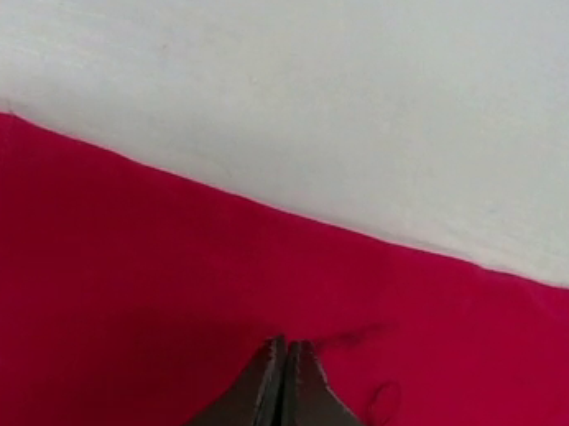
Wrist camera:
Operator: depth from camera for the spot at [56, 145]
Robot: 5.7 inches
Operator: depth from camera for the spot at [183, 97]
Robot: 6.1 inches
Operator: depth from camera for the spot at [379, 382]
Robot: 6.8 inches
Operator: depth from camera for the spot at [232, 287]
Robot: 6.2 inches
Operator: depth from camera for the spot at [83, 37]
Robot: 5.8 inches
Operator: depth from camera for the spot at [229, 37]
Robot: 6.2 inches
